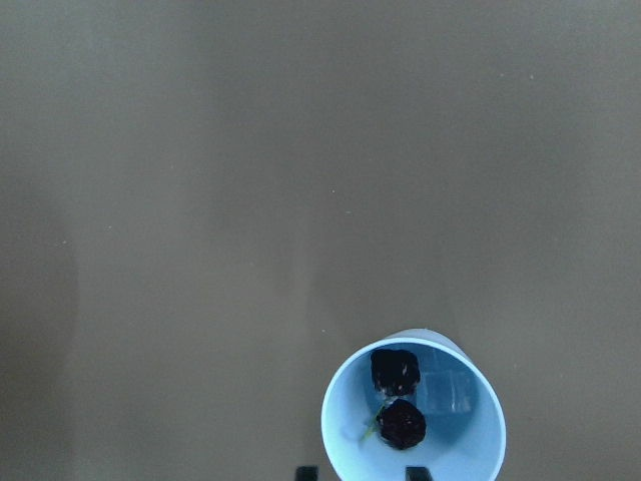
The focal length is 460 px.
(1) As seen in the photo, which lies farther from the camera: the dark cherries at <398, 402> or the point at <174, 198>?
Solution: The point at <174, 198> sits farther back.
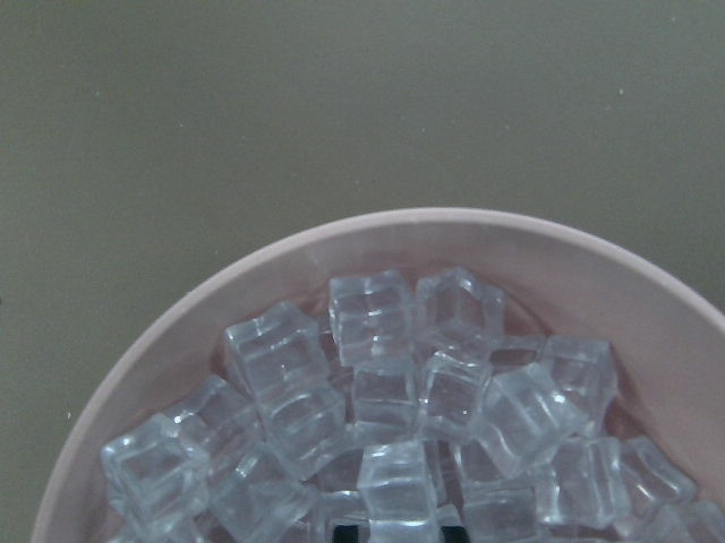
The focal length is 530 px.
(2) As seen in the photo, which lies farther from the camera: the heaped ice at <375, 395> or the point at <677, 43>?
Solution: The point at <677, 43> sits farther back.
